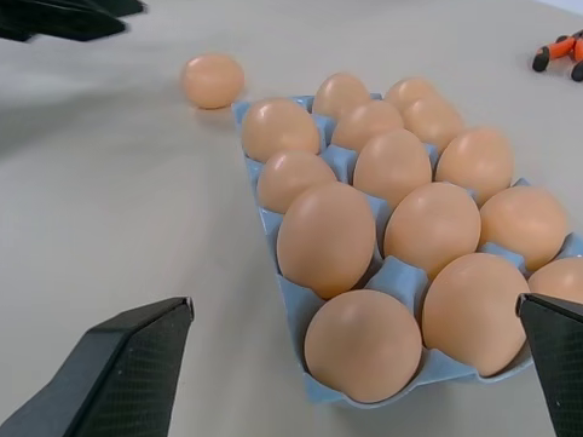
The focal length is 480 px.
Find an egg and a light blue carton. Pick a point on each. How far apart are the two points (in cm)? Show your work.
Egg: at (363, 340), depth ≈ 16.0 cm
Light blue carton: at (391, 276), depth ≈ 19.2 cm
Difference in the image plane ≈ 2.5 cm
Depth difference = 19.2 - 16.0 = 3.2 cm
Distance = √(difference in the image plane² + depth difference²) = √(2.5² + 3.2²) = 4.1 cm
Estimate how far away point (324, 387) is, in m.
0.159
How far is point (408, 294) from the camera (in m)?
0.187
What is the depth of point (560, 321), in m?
0.087
